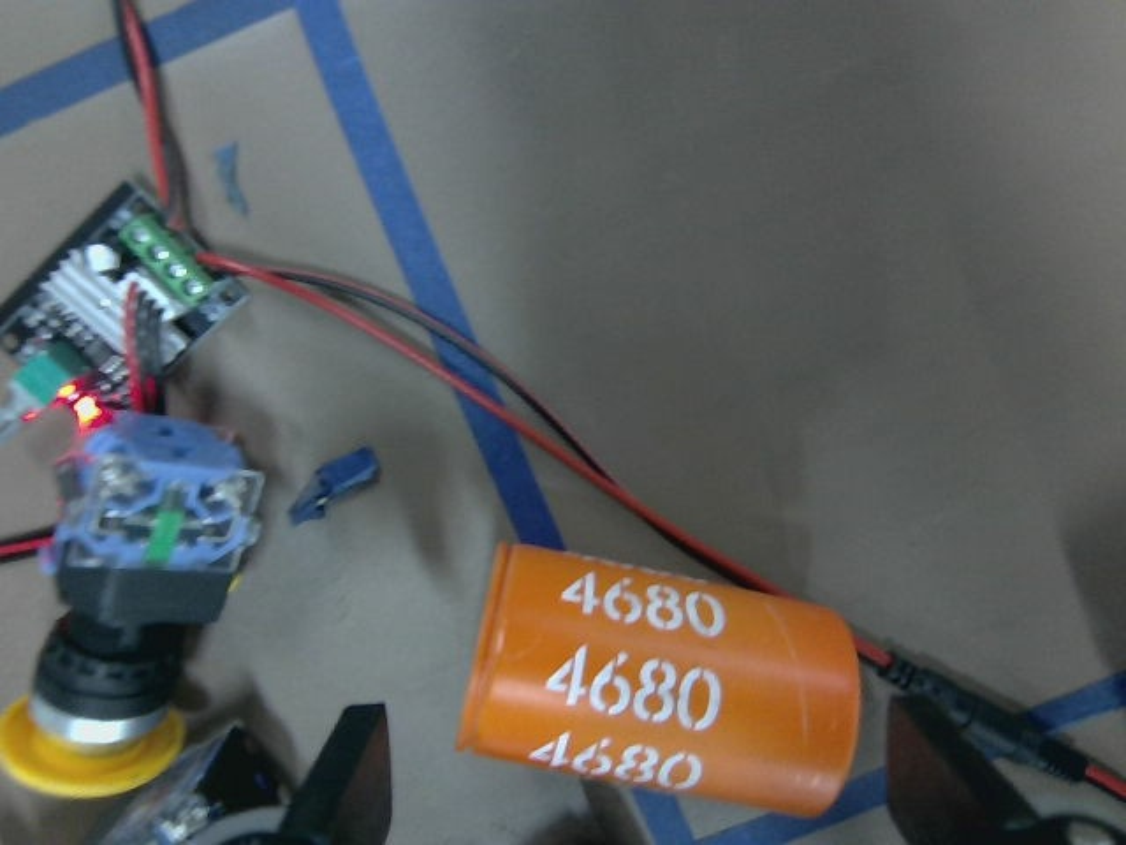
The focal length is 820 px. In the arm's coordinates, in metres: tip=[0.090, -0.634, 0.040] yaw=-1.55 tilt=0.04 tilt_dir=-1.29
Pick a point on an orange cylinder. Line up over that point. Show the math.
Orange cylinder: at (620, 673)
Going straight down, the gripper lands at: (629, 712)
Gap right in the picture ≈ -0.002 m
Gap up in the picture ≈ 0.007 m
Picture right, in the arm's axes = (cos(yaw), sin(yaw)) = (cos(-1.55), sin(-1.55)) = (0.021, -1.000)
Picture up, in the arm's axes = (-sin(yaw), cos(yaw)) = (1.000, 0.021)
Move = gap right * picture right + gap up * picture up = -0.002 * (0.021, -1.000) + 0.007 * (1.000, 0.021) = (0.007, 0.002) m
New position = tip + move = (0.090, -0.634) + (0.007, 0.002) = (0.097, -0.632) m
Length of the move = sqrt(0.007^2 + 0.002^2) = 0.007 m
Lined up before the move (within 0.02 m)? 0.007 < 0.02, so yes
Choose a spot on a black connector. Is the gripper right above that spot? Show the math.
Black connector: at (994, 729)
Going straight down, the gripper lands at: (629, 712)
Gap right in the picture ≈ 0.096 m
Gap up in the picture ≈ -0.027 m
Picture right, in the arm's axes = (cos(yaw), sin(yaw)) = (cos(-1.55), sin(-1.55)) = (0.021, -1.000)
Picture up, in the arm's axes = (-sin(yaw), cos(yaw)) = (1.000, 0.021)
Move = gap right * picture right + gap up * picture up = 0.096 * (0.021, -1.000) + (-0.027) * (1.000, 0.021) = (-0.025, -0.097) m
New position = tip + move = (0.090, -0.634) + (-0.025, -0.097) = (0.065, -0.731) m
Length of the move = sqrt((-0.025)^2 + (-0.097)^2) = 0.100 m
Lined up (within 0.02 m)? 0.100 >= 0.02, so no
